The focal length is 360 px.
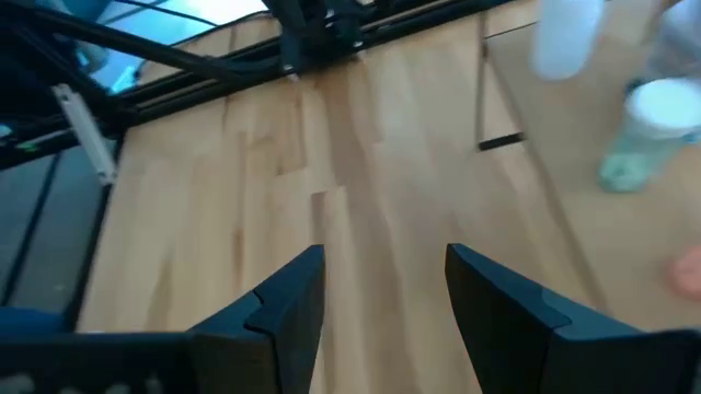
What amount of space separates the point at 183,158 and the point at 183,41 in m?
0.284

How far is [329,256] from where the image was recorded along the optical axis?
38.6 centimetres

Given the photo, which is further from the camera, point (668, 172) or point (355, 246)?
point (355, 246)

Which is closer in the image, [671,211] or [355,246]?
[671,211]

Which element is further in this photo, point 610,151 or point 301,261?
point 610,151

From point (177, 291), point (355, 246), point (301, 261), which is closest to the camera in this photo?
point (301, 261)

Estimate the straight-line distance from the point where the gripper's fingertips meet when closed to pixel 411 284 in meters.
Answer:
0.252

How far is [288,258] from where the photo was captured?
39.8cm

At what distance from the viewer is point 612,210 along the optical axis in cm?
19.1

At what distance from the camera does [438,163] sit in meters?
0.401

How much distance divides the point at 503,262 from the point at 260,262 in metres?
0.259

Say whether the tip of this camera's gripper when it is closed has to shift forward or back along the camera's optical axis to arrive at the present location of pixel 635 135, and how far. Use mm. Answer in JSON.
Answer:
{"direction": "forward", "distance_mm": 46}

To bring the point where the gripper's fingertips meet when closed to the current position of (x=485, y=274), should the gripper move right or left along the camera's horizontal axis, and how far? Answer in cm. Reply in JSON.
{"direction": "right", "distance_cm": 1.9}

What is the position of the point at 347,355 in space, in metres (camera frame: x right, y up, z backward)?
(-0.009, -0.149, -0.334)

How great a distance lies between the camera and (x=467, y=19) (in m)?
0.495

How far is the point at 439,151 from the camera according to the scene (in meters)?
0.409

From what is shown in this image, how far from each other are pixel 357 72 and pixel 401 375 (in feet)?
1.273

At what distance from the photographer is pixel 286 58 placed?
516mm

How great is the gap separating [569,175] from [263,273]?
31.4 cm

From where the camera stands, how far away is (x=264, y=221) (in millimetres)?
430

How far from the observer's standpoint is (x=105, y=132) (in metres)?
0.568

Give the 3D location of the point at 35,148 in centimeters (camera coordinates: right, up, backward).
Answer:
(-56.7, 8.6, -61.7)

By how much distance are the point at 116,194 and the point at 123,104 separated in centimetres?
15.5

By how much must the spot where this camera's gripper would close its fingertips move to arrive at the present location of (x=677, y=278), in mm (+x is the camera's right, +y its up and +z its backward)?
(140, -20, -56)

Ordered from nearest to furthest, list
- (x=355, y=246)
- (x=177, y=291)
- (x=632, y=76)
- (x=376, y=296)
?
1. (x=632, y=76)
2. (x=376, y=296)
3. (x=355, y=246)
4. (x=177, y=291)

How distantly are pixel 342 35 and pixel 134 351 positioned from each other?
0.529 meters

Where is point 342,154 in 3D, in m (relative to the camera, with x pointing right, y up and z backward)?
(-0.018, 0.053, -0.444)
